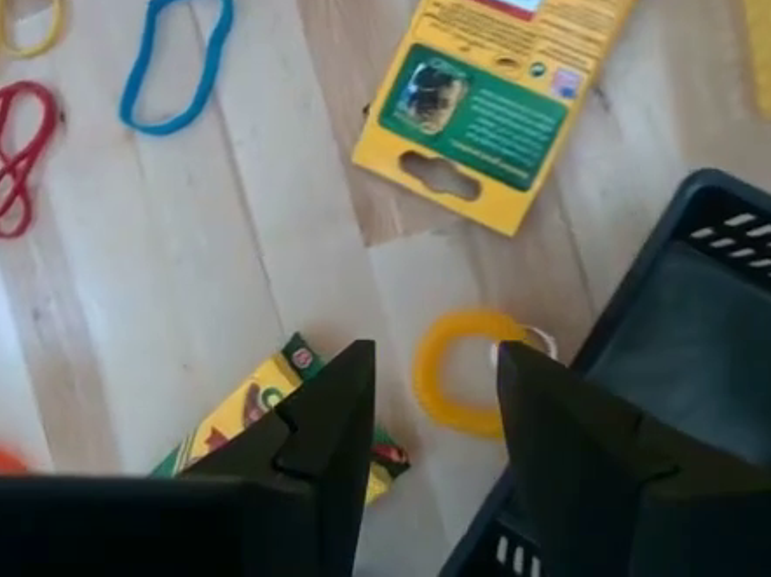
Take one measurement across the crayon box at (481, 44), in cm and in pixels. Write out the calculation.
Physical size ~ 7.0 cm
Opposite edges: (415, 11), (585, 96)
Size in the image = sqrt((585 - 415)**2 + (96 - 11)**2) = 190 px
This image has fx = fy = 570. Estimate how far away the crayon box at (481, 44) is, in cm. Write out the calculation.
Depth = focal length * physical size / size in the image = 570 * 7.0 / 190 = 21.0 cm
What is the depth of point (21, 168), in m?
0.263
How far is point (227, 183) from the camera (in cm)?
24.2
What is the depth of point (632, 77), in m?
0.205
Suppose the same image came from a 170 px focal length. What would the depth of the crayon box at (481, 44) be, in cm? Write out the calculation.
Depth = focal length * physical size / size in the image = 170 * 7.0 / 190 = 6.3 cm
